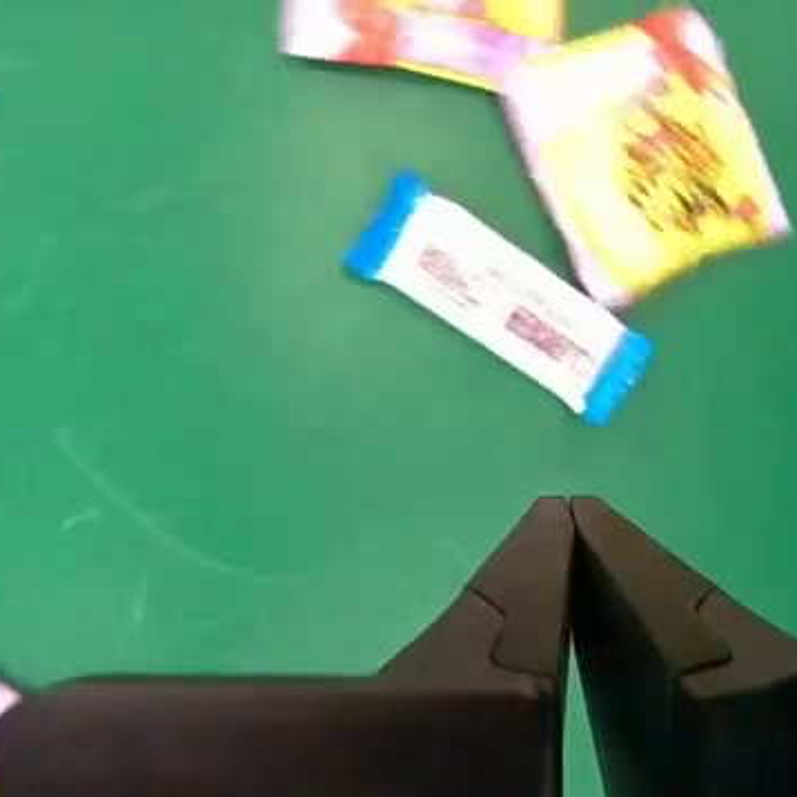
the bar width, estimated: 3.1 centimeters
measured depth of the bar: 21.7 centimeters
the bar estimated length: 9.5 centimeters
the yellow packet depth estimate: 23.2 centimeters
